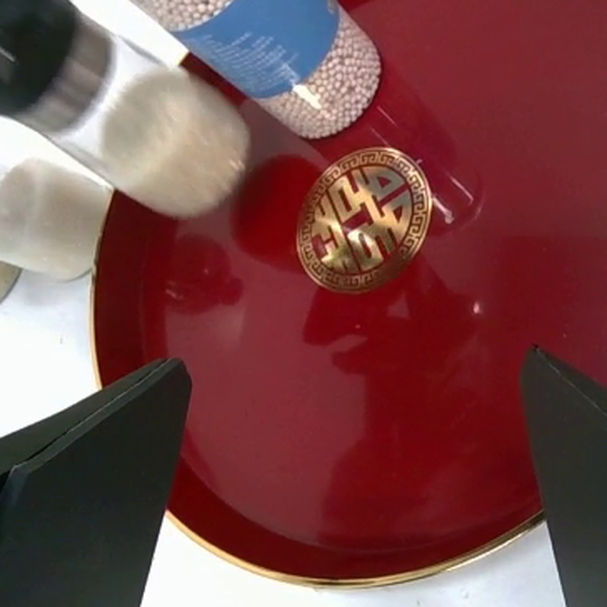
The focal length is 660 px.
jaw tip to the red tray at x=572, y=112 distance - 0.16 metres.
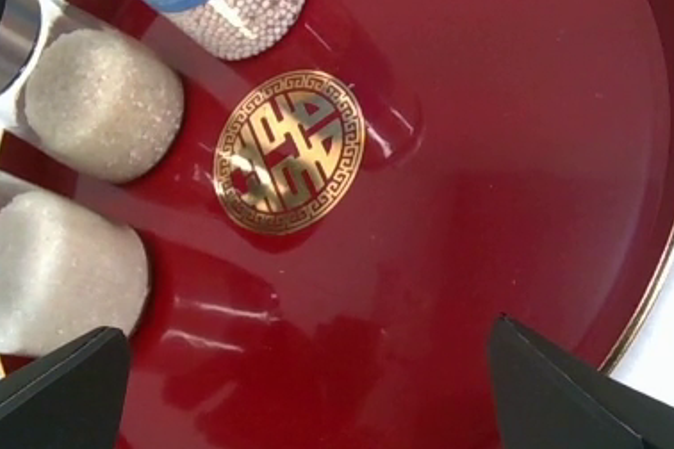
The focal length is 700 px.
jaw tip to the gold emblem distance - 0.14 metres.
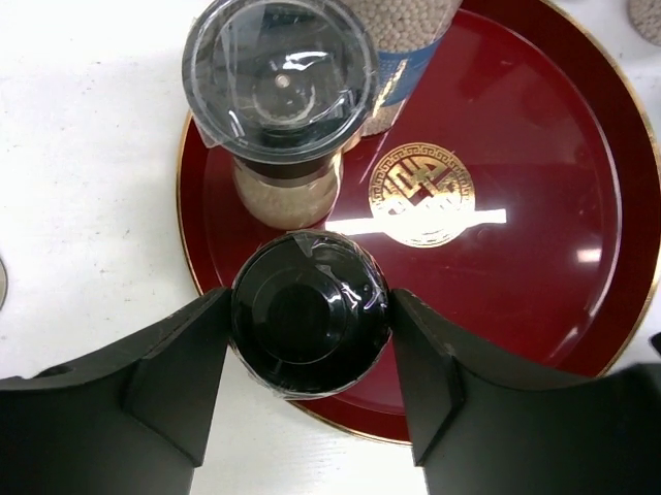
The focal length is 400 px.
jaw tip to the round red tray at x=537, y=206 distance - 0.20 metres.
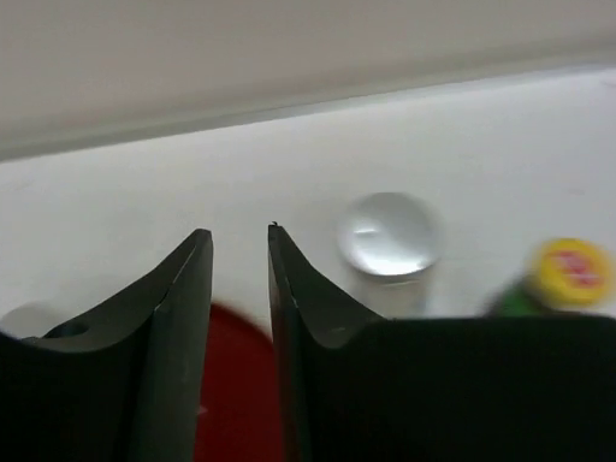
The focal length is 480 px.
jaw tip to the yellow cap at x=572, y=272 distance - 0.17 metres.
